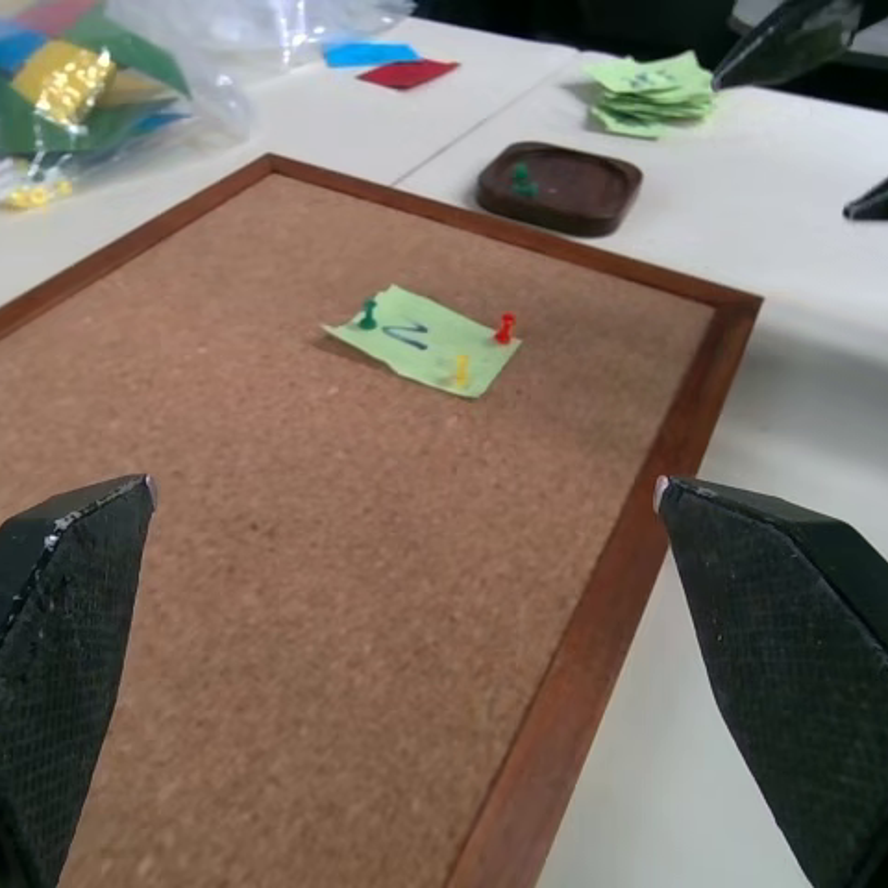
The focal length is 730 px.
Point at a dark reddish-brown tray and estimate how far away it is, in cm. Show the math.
Pixel: (559, 184)
Opposite edges: (483, 170), (629, 206)
Apparent span = √((629 − 483)² + (206 − 170)²) = 150 px
Actual span ≈ 8.9 cm
Distance = focal length × actual span / apparent span = 730 × 8.9 / 150 = 43.3 cm
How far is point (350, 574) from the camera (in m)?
0.233
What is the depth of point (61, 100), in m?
0.425
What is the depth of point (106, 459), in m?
0.263
